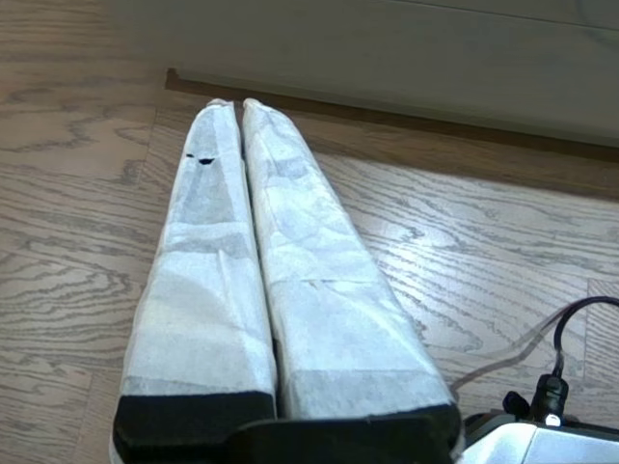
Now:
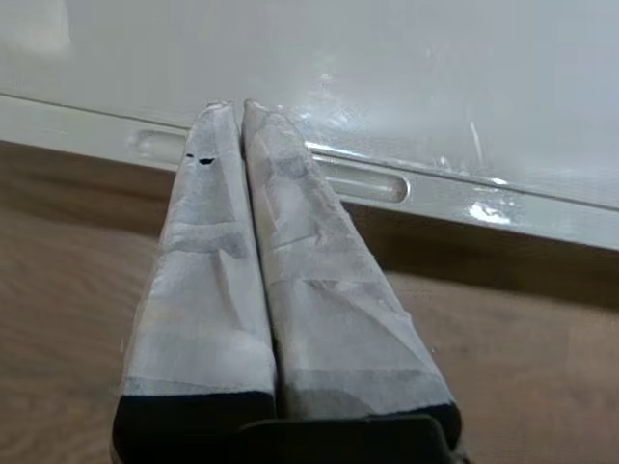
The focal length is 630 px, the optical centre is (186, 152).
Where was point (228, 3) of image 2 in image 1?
out of view
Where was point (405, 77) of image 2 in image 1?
out of view
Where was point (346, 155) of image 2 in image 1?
out of view
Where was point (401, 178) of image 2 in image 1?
out of view
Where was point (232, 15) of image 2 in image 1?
out of view
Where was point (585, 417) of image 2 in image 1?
out of view
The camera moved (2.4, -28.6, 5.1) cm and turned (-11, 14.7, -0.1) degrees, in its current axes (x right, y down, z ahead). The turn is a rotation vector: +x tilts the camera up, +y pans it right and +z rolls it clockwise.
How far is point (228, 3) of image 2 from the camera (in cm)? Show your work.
Match in image 1: out of view, so can't triangulate
Estimated depth ≈ 27.9 cm
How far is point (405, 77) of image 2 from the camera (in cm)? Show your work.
Match in image 1: out of view, so can't triangulate
Estimated depth ≈ 28.8 cm
